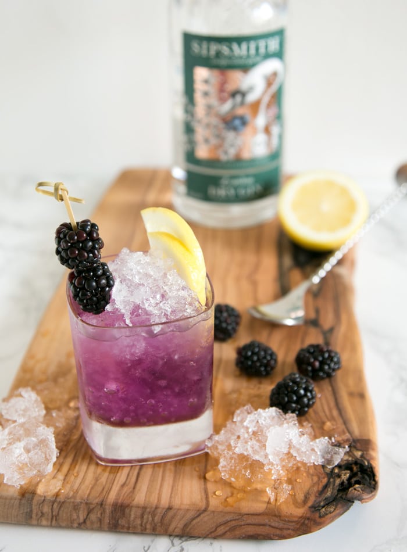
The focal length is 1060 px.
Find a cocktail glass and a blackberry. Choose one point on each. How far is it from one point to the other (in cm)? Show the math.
Cocktail glass: at (145, 386), depth ≈ 59.8 cm
Blackberry: at (92, 287), depth ≈ 57.1 cm
Offset in the image plane ≈ 6.3 cm
Depth offset = 59.8 - 57.1 = 2.7 cm
Total distance = sqrt(offset in the image plane^2 + depth offset^2) = sqrt(6.3^2 + 2.7^2) = 6.9 cm
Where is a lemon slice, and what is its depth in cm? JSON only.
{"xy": [177, 246], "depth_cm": 60.6}
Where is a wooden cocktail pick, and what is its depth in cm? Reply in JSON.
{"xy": [60, 197], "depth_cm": 57.6}
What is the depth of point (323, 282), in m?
0.814
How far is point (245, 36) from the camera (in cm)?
82.3
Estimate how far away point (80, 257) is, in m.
0.566
